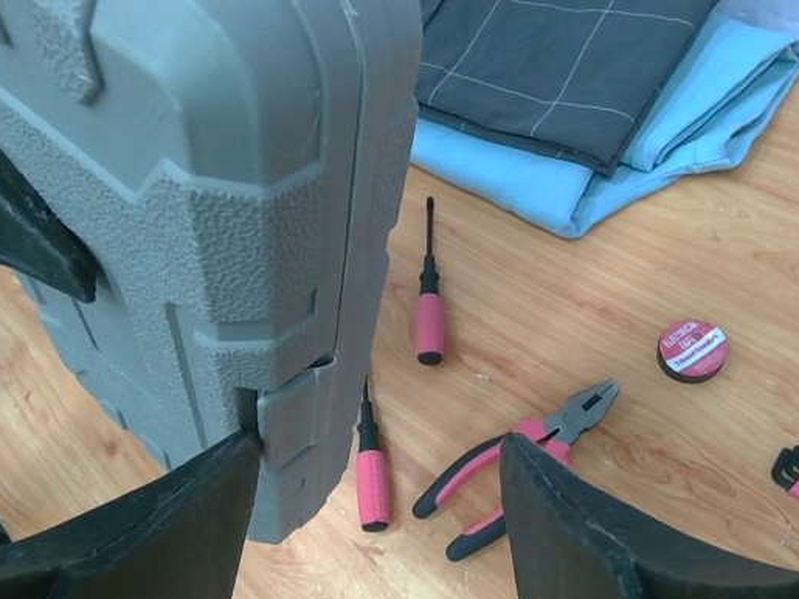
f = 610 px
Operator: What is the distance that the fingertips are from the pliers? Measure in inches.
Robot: The distance separating the pliers from the fingertips is 11.1 inches.
